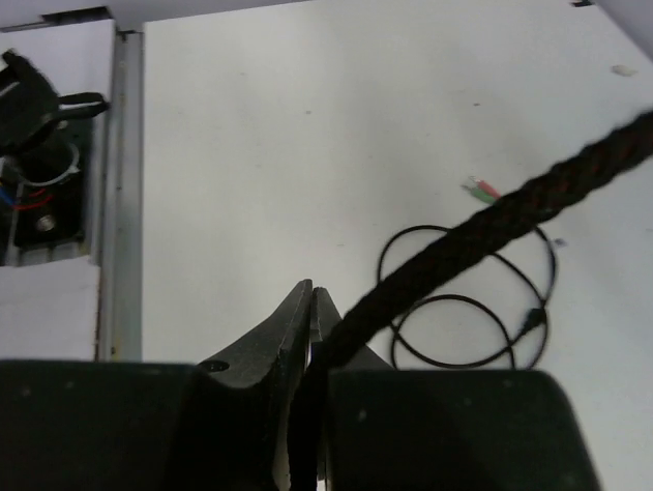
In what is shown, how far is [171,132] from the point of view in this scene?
0.507m

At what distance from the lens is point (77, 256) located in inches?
16.54

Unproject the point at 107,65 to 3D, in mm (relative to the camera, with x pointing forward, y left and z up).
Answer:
(567, 308, 252)

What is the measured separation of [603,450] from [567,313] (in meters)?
0.118

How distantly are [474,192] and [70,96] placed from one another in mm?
452

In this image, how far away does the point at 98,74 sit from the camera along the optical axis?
559 mm

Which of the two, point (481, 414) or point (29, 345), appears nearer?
point (481, 414)

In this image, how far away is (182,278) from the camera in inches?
15.94

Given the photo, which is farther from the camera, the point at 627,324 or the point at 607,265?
the point at 607,265

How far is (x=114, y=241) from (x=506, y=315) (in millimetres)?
408

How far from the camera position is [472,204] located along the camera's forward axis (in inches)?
17.65

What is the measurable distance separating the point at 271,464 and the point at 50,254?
0.456 m

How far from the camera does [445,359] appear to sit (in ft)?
1.190

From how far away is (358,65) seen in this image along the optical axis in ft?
1.864

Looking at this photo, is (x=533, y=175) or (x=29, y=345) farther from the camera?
(x=533, y=175)

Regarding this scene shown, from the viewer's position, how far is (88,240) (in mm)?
429

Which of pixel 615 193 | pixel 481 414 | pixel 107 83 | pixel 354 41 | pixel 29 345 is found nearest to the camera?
pixel 481 414

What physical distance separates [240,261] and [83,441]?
391mm

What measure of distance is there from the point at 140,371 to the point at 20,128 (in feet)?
1.476

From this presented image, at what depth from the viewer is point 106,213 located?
450 millimetres

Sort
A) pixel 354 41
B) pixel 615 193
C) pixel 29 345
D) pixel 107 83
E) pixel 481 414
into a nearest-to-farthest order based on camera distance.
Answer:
pixel 481 414 → pixel 29 345 → pixel 615 193 → pixel 107 83 → pixel 354 41

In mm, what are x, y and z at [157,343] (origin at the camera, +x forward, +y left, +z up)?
(371, 156, -90)

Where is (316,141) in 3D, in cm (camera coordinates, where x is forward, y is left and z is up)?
(49.6, 1.3, 12.7)
